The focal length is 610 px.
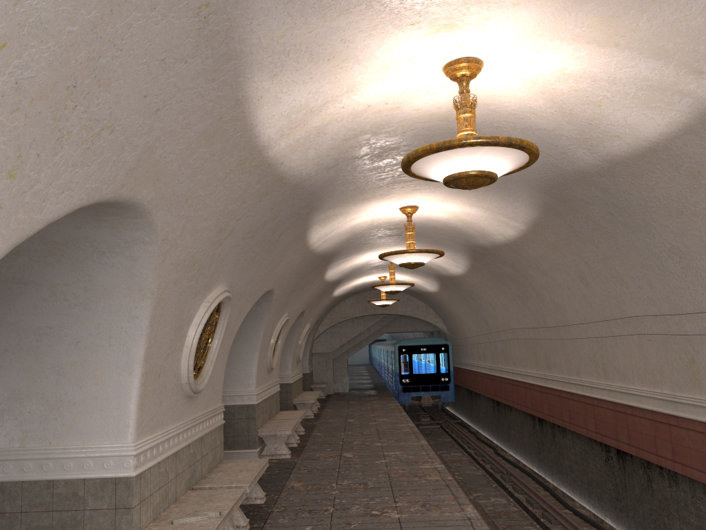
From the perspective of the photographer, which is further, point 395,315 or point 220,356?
point 395,315

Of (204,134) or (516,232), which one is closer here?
(204,134)

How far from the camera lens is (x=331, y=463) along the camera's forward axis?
10.2m

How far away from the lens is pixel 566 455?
1150 centimetres

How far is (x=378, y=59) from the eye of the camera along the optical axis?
427cm

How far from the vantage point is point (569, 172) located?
6438 millimetres

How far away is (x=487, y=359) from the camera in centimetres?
1752

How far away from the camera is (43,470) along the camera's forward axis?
4905 mm

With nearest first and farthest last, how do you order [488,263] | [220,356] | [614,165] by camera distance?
[614,165] < [220,356] < [488,263]

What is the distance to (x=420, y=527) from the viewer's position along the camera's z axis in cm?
649

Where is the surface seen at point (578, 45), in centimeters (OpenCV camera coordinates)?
(156, -152, 422)

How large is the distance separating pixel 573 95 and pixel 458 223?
536 cm

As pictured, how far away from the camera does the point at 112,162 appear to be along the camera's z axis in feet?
10.5

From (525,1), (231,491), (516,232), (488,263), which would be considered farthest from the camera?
(488,263)

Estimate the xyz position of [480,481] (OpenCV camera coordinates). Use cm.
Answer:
(282, 477, 1349)

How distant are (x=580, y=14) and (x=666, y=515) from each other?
21.9 feet

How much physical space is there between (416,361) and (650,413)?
15.2 metres

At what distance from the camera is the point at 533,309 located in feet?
38.8

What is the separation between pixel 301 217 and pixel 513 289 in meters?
6.12

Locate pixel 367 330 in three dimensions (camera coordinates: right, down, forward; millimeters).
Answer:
(609, 2704, 25113)

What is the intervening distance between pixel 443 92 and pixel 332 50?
4.94ft

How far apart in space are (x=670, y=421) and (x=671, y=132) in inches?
162

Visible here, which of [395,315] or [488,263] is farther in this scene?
[395,315]
